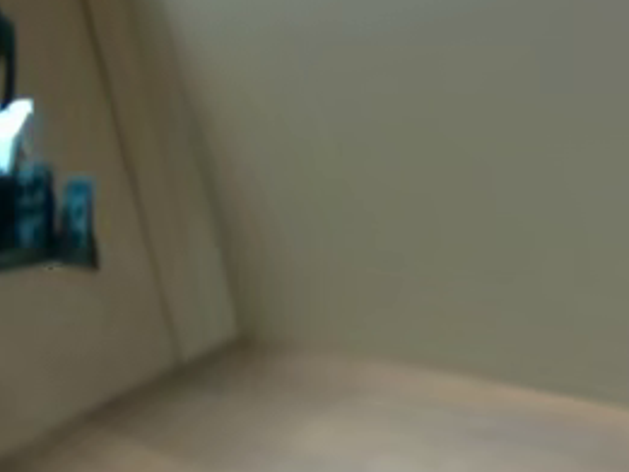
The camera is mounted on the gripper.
**Checking: how far is the surface at (206, 75) from my camera right now? No need to be exact. Tell me briefly.**
Maybe 106cm.

**how far is the surface at (206, 75) from the surface at (606, 51) in real life
No need to be exact. Tell me briefly.**
roughly 57cm

**If I'm looking through this camera, how far away is the surface at (162, 78)? No need to be exact. Tell me briefly.**
Approximately 113cm.

**Could you estimate how far the surface at (273, 51) is from the camera? No need to be exact. Tell me briefly.**
95cm from the camera.

**Estimate the true distance between the surface at (157, 20) and the surface at (273, 51). No need to be exact. Tell me briefly.**
Somewhere around 24cm.

